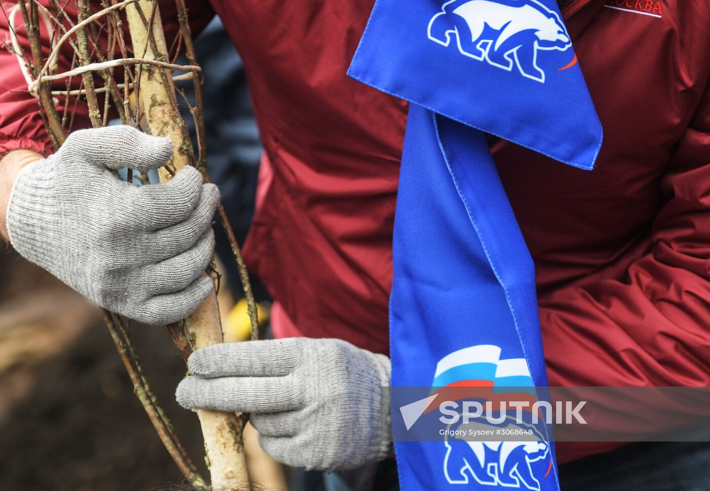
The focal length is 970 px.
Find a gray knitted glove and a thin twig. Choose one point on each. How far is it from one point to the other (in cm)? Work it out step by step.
Gray knitted glove: pixel (298, 397), depth ≈ 80.5 cm
Thin twig: pixel (152, 403), depth ≈ 84.6 cm
Gap across the image ≈ 13.1 cm
Depth gap = 84.6 - 80.5 = 4.1 cm
Total distance = sqrt(gap across the image^2 + depth gap^2) = sqrt(13.1^2 + 4.1^2) = 13.7 cm
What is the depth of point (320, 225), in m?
0.925
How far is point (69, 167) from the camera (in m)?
0.732
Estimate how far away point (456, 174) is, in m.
0.749
